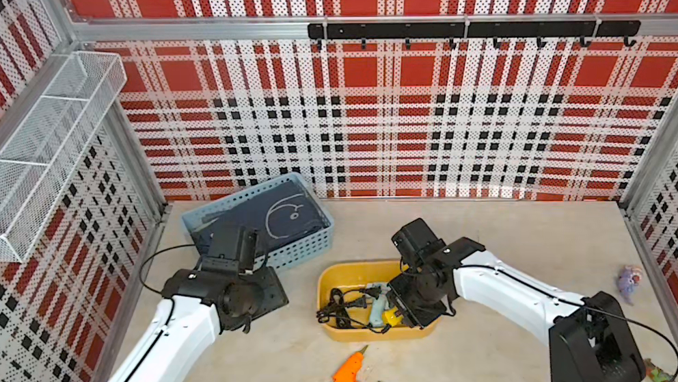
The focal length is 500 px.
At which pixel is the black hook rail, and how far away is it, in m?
(584, 29), 0.897 m
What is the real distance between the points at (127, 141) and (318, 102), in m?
0.43
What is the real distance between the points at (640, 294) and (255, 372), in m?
0.81
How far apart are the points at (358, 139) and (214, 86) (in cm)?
33.0
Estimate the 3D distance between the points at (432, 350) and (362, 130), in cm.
51.2
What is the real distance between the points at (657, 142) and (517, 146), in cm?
30.2
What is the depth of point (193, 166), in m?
1.21
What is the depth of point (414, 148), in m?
1.19
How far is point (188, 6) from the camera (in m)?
0.90
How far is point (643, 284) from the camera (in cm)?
107.6
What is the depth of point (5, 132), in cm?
74.4
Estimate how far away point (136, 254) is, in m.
1.20
